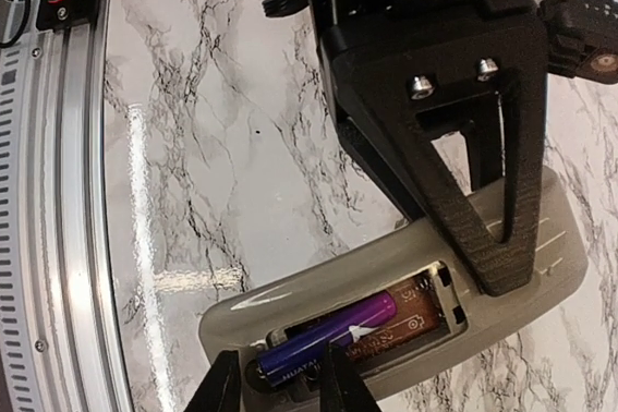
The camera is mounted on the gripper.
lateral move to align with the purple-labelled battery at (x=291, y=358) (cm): 0.3 to the right
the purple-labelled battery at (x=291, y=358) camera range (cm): 9.5
